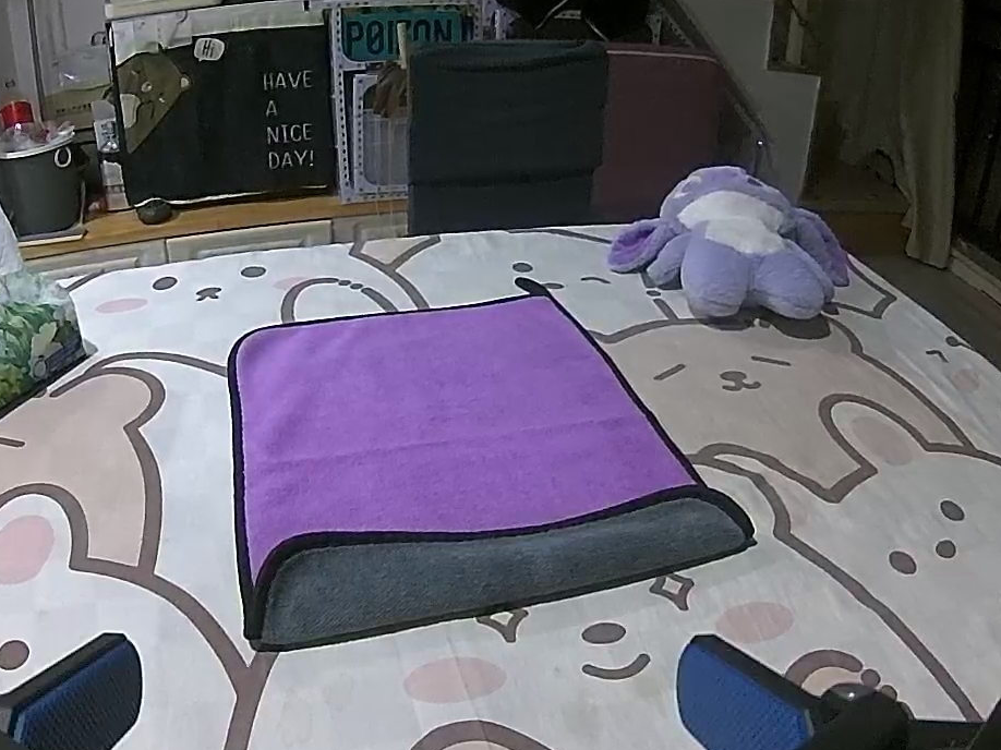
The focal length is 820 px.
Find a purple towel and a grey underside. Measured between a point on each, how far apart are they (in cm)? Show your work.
Purple towel: pixel (462, 461), depth ≈ 53.7 cm
Grey underside: pixel (347, 589), depth ≈ 42.5 cm
Gap in the image plane ≈ 9.5 cm
Depth gap = 53.7 − 42.5 = 11.2 cm
Distance = √(gap in the image plane² + depth gap²) = √(9.5² + 11.2²) = 14.7 cm
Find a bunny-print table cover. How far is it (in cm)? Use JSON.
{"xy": [880, 456], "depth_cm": 54.2}
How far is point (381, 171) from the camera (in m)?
2.271
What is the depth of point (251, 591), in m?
0.412
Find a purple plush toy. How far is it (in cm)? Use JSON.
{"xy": [728, 234], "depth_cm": 70.0}
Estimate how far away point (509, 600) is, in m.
0.439
